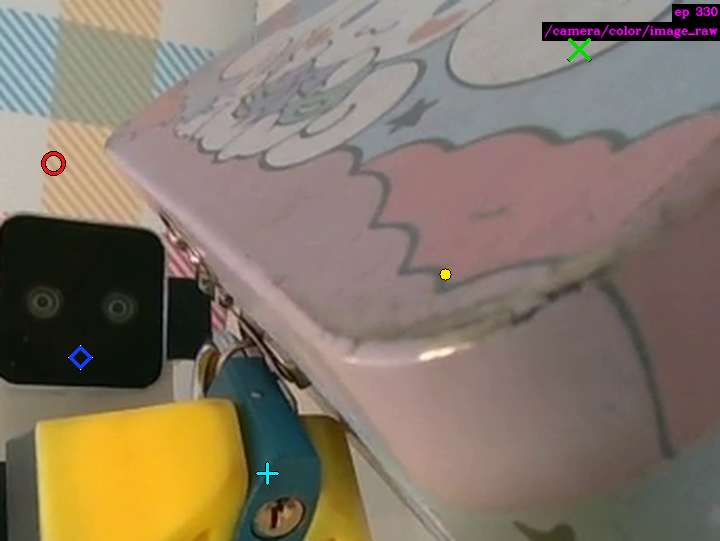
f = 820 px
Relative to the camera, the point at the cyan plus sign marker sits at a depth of 11 cm.
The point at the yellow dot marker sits 6 cm from the camera.
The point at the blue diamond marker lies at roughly 19 cm from the camera.
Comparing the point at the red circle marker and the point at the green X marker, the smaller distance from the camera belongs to the point at the green X marker.
